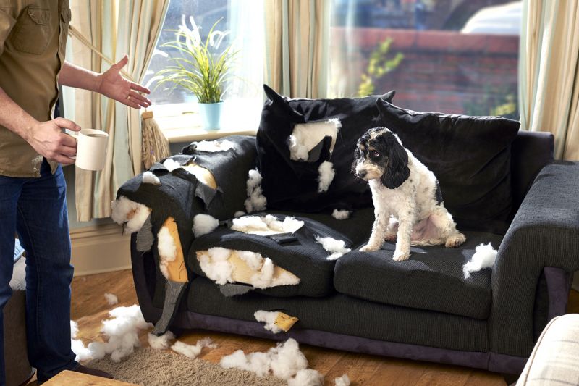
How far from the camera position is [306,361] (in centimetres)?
253

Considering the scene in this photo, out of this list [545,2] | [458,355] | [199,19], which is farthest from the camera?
[199,19]

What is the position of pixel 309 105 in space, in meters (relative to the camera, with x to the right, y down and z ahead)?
(0.10, -0.43, 3.19)

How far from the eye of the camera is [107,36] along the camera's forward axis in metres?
3.24

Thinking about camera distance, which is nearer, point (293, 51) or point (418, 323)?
point (418, 323)

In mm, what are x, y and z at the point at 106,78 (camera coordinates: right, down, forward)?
(-646, -402, 2303)

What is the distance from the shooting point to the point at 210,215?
9.23 feet

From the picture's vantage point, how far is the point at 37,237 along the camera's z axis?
2191 millimetres

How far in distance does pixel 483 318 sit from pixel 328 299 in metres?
0.58

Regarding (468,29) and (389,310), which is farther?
(468,29)

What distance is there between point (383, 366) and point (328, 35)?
1.86m

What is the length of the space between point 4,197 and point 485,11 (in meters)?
2.83

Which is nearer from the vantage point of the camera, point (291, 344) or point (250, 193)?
point (291, 344)

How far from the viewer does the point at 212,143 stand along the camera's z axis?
3.14m

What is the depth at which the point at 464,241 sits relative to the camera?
8.74 feet

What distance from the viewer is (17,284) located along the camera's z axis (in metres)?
2.40

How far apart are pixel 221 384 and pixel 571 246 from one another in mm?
1323

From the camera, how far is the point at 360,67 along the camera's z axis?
3.74 m

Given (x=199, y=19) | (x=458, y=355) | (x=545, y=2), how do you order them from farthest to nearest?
(x=199, y=19) → (x=545, y=2) → (x=458, y=355)

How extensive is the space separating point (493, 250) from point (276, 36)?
1.73 m

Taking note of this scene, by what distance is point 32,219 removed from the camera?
84.9 inches

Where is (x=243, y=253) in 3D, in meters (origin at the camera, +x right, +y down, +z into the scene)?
(-0.18, 0.24, 2.57)

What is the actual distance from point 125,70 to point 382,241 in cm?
158
